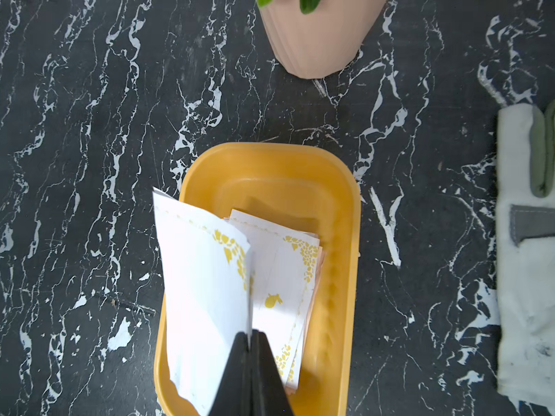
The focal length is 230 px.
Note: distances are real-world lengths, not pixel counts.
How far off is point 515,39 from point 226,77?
1.030ft

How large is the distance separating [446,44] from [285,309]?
31.9cm

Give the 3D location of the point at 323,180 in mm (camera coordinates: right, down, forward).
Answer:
(45, -26, 242)

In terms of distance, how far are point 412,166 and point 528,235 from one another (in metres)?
0.110

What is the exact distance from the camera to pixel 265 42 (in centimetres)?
30.0

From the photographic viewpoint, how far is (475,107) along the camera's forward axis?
268 millimetres

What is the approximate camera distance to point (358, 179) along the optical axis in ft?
0.878

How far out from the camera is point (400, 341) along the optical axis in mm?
242

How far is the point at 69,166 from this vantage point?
30.2 centimetres

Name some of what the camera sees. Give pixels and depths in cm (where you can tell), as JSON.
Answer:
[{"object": "black marble table", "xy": [37, 181], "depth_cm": 30.4}, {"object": "yellow-orange storage box", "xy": [339, 222], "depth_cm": 24.4}, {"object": "top sheet", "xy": [199, 288]}]

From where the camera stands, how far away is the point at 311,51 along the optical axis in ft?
0.775

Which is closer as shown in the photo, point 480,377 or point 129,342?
point 480,377

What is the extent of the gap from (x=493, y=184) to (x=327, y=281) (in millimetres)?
187

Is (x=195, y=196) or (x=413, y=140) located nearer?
(x=195, y=196)

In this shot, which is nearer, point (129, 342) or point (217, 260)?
point (217, 260)

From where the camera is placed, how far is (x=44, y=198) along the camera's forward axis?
0.299 m

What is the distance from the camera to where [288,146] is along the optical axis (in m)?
0.210

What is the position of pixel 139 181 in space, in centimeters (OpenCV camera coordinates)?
(-18.4, -3.3, 28.9)
